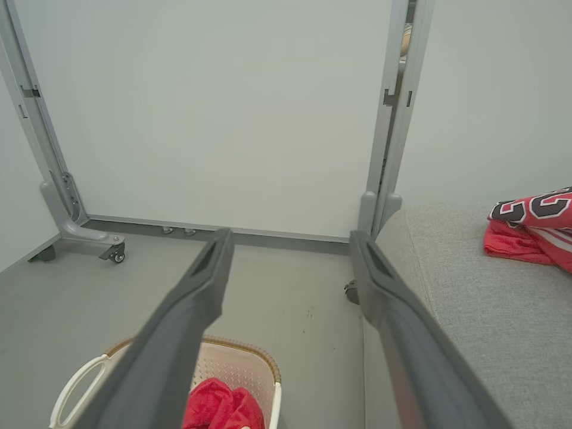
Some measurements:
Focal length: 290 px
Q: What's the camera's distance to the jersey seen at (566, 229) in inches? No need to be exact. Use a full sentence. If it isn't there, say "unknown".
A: In camera coordinates, the jersey seen at (566, 229) has a depth of 13 inches.
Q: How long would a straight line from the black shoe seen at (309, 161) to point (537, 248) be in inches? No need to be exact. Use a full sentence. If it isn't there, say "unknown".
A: unknown
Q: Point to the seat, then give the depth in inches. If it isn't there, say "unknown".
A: (495, 333), 11 inches
